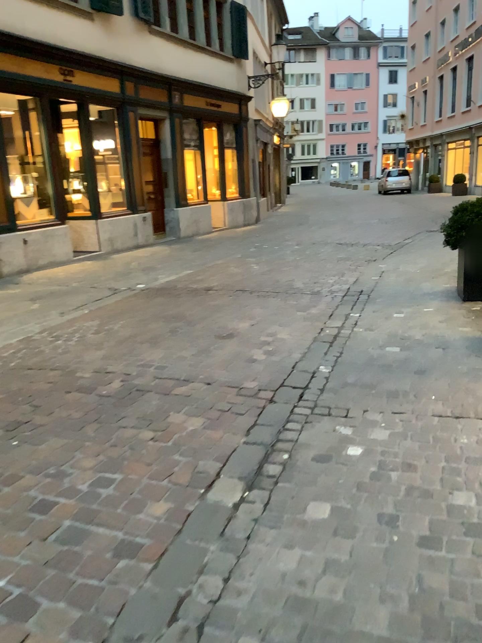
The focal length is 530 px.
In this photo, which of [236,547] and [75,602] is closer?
[75,602]

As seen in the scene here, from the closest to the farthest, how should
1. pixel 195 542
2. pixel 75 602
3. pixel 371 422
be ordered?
pixel 75 602, pixel 195 542, pixel 371 422

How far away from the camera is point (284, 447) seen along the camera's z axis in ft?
8.63

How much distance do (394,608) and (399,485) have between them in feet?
2.22

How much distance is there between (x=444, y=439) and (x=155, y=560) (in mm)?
1493

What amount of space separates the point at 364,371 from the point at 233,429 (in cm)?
116

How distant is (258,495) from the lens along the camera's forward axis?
7.36ft

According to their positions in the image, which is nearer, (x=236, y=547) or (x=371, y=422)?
(x=236, y=547)

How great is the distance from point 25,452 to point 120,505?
711 mm

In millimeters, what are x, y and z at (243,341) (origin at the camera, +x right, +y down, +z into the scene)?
(28, 214, 4211)

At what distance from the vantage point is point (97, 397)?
127 inches

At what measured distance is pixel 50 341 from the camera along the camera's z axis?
443 centimetres

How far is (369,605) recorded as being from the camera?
164cm

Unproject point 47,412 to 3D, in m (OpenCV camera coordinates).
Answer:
(-1.10, 0.56, 3.06)

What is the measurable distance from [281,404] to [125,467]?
3.38 ft

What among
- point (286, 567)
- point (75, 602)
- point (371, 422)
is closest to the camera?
point (75, 602)

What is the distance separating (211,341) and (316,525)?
233 centimetres

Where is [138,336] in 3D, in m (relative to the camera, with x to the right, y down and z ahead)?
(-0.84, 0.18, 4.41)

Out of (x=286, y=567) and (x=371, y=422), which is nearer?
(x=286, y=567)

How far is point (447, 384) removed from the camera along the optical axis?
3.27m

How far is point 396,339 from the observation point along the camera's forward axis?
4.21 m

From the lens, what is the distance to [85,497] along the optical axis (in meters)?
2.24

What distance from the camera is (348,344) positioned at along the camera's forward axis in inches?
163
